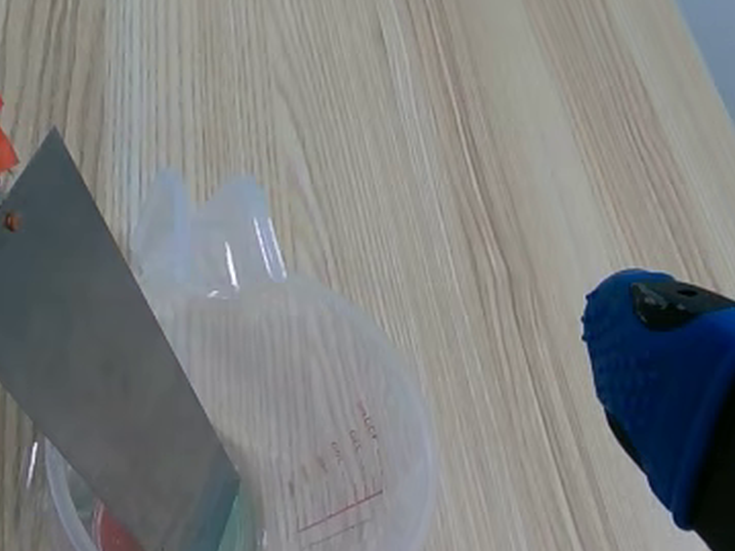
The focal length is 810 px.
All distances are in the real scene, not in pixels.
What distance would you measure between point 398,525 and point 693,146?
0.38 m

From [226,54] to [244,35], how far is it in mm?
18

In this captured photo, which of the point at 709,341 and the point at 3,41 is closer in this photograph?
the point at 709,341

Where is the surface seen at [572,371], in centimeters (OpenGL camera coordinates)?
(8.9, -4.2, -35.6)

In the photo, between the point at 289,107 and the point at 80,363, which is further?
the point at 289,107

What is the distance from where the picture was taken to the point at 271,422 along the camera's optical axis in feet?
0.91

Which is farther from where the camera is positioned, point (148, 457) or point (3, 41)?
point (3, 41)

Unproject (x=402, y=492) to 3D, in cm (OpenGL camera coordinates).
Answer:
(0.8, -5.4, -20.0)

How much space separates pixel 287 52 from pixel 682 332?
311mm

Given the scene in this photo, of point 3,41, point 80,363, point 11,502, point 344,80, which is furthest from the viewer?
point 344,80

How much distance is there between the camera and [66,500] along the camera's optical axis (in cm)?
16.3

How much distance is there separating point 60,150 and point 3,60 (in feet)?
0.60

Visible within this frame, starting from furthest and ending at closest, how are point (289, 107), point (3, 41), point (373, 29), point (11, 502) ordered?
point (373, 29), point (289, 107), point (3, 41), point (11, 502)

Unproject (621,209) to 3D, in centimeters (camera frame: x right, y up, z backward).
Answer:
(13.3, 3.5, -42.9)

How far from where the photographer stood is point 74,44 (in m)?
0.32

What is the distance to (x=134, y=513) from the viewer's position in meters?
0.20

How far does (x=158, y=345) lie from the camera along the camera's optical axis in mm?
199

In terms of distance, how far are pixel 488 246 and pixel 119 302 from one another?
0.22 m

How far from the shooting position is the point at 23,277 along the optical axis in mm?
143

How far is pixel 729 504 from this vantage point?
9.0cm

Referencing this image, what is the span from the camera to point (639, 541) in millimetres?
327

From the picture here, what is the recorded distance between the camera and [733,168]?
0.50m

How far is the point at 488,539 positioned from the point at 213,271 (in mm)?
156
